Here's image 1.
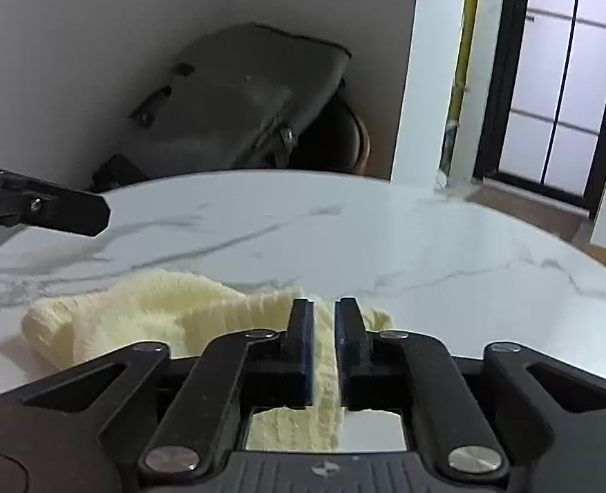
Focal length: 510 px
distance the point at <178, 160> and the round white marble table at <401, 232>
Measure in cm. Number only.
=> 52.3
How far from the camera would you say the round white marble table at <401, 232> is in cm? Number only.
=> 49.1
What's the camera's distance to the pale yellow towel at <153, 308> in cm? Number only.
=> 30.8
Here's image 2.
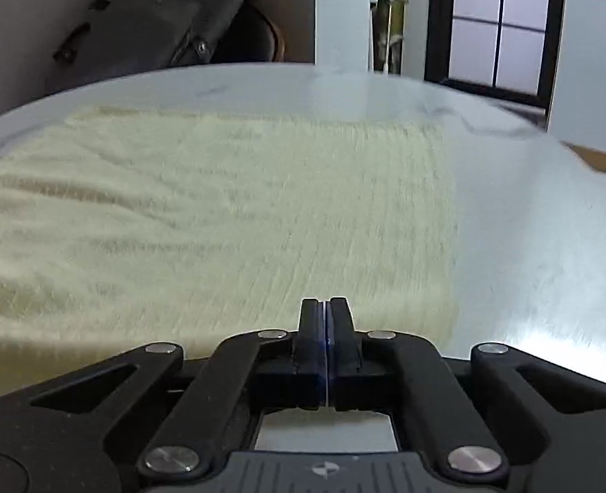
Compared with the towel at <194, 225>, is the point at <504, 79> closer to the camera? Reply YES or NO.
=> NO
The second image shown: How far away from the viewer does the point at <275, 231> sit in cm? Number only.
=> 28.4
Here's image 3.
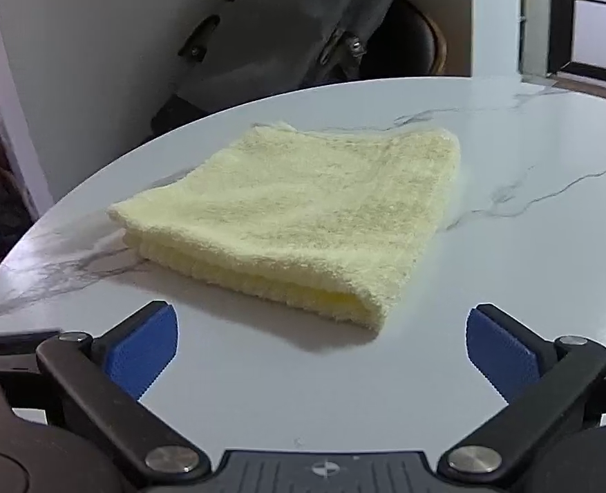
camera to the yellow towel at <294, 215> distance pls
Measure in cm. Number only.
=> 29.0
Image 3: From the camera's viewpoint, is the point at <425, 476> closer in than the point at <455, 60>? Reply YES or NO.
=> YES
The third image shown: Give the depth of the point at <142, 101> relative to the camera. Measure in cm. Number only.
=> 92.6
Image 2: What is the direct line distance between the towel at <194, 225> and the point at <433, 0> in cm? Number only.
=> 251.5
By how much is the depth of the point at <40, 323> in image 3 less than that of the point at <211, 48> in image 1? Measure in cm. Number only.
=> 71.4
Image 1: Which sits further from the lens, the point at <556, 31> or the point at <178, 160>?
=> point at <556, 31>
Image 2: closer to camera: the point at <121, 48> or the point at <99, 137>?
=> point at <99, 137>
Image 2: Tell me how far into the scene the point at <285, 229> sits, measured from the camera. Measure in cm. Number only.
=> 28.6
